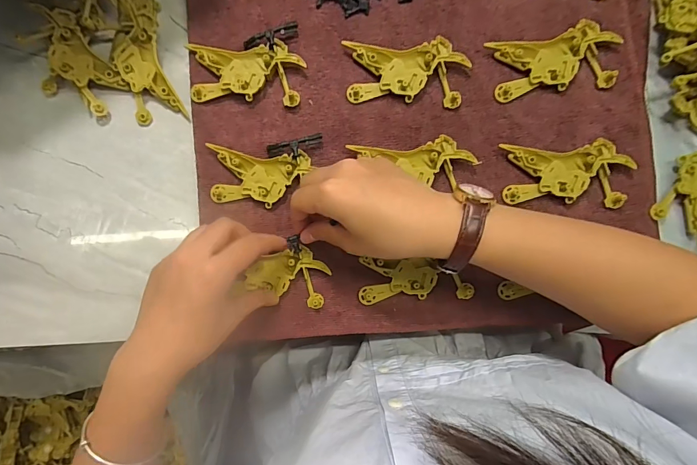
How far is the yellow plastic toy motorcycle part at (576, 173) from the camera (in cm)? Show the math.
Edge pixels: (508, 160), (637, 166)
Physical size ~ 10.9 cm
Size in the image = sqrt((637 - 508)**2 + (166 - 160)**2) = 129 px
Focal length ~ 370 px
Depth = focal length * physical size / size in the image = 370 * 10.9 / 129 = 31.3 cm
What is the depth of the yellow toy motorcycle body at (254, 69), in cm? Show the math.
Edge pixels: (195, 59), (306, 64)
Physical size ~ 9.8 cm
Size in the image = sqrt((306 - 195)**2 + (64 - 59)**2) = 111 px
Depth = focal length * physical size / size in the image = 370 * 9.8 / 111 = 32.7 cm
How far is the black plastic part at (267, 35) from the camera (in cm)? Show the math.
Edge pixels: (243, 48), (298, 30)
Physical size ~ 5.1 cm
Size in the image = sqrt((298 - 243)**2 + (48 - 30)**2) = 58 px
Depth = focal length * physical size / size in the image = 370 * 5.1 / 58 = 32.5 cm
